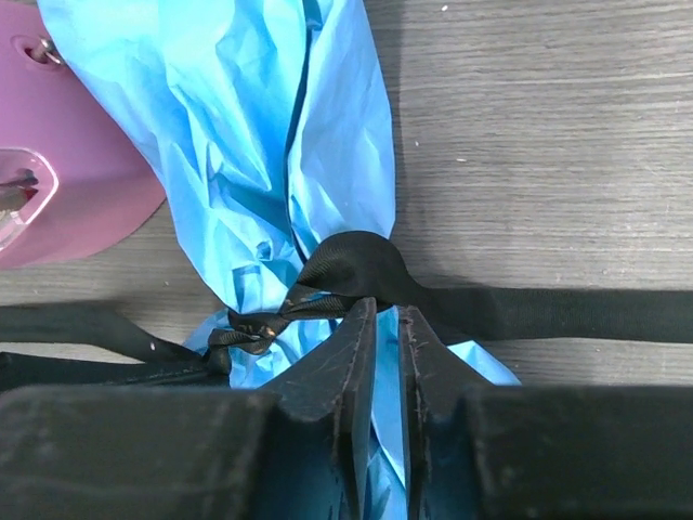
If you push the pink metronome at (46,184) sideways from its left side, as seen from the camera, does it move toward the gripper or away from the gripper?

Toward the gripper

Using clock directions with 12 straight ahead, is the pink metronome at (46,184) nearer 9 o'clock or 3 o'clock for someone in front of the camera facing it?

3 o'clock

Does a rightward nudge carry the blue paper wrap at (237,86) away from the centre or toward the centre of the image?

Toward the centre

